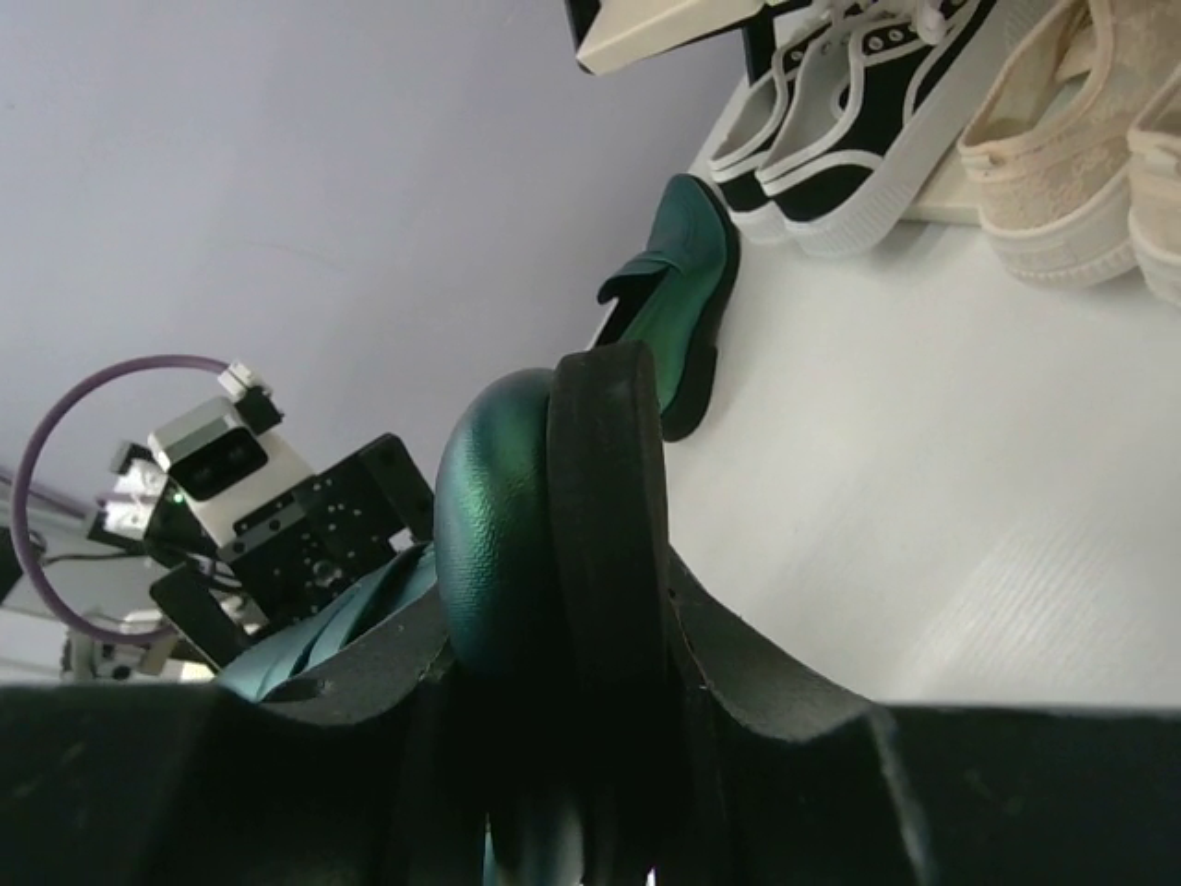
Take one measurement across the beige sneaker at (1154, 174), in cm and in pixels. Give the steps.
Real span ~ 7.6 cm
Edges: (1154, 98), (1154, 292)
Span in pixels = 292 - 98 = 194 px
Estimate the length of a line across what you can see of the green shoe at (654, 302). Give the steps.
Real span ~ 11.6 cm
Edges: (599, 291), (720, 317)
Span in pixels = sqrt((720 - 599)**2 + (317 - 291)**2) = 124 px
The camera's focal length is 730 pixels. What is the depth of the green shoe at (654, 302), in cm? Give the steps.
Depth = focal length * real span / span in pixels = 730 * 11.6 / 124 = 68.3 cm
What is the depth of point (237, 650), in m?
0.337
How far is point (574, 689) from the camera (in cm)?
8.6
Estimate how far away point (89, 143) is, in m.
0.729
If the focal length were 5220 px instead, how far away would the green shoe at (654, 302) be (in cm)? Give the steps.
Depth = focal length * real span / span in pixels = 5220 * 11.6 / 124 = 488.3 cm
